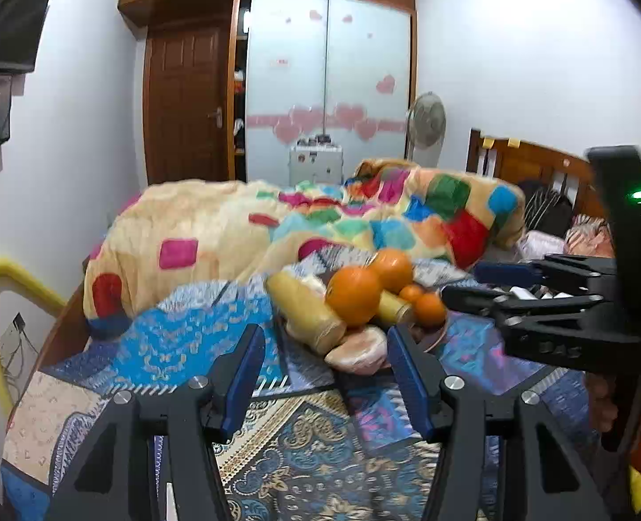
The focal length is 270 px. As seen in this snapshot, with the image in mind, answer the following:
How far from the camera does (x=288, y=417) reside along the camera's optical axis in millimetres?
197

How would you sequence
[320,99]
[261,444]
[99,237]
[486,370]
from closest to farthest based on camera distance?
[261,444] < [486,370] < [99,237] < [320,99]

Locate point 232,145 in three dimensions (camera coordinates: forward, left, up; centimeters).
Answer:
(180.2, 64.6, 84.0)

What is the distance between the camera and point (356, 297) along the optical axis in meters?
0.25

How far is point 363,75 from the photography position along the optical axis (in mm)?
1805

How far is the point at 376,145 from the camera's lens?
82.29 inches

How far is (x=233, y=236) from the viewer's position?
0.58m

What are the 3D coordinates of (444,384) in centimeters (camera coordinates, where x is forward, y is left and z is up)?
(7.2, -3.8, -3.9)

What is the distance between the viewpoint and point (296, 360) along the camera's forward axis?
0.26 metres

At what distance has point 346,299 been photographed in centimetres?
25.1

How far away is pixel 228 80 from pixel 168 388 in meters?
2.02

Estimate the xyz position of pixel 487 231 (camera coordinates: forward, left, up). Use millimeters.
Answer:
(621, -439, 78)

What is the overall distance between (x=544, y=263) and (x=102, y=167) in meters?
2.29

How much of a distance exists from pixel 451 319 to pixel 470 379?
10.0cm

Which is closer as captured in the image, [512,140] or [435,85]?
[512,140]

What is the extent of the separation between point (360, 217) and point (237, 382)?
66.9 cm

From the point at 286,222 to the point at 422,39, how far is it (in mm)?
2269

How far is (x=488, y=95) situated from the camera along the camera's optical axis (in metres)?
1.24

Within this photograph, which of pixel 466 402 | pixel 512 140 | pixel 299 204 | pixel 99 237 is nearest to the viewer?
pixel 466 402

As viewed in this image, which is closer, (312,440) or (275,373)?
(312,440)

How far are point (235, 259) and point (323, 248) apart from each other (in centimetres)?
18.1

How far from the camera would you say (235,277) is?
511 mm

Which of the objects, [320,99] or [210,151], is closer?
[320,99]
